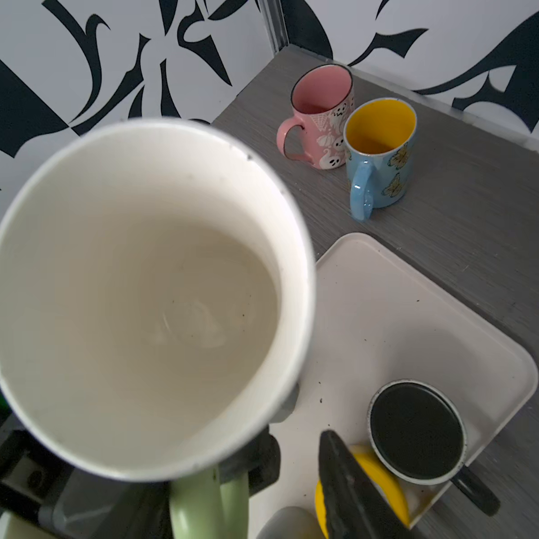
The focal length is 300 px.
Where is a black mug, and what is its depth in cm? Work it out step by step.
Pixel: (418, 439)
Endpoints: (391, 472), (466, 437)
Span in pixels = √((466 − 391)² + (472 − 437)²) = 83 px
Actual span ≈ 6.8 cm
Depth = focal length × actual span ÷ span in pixels = 300 × 6.8 ÷ 83 = 24.6 cm
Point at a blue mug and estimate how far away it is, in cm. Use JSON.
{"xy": [379, 130], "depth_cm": 41.2}
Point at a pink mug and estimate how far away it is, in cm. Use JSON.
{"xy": [322, 92], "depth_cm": 46.0}
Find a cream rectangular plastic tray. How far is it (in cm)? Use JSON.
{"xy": [394, 330], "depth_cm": 39.0}
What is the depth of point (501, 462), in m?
0.313
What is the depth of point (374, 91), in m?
0.538
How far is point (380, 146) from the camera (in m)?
0.434
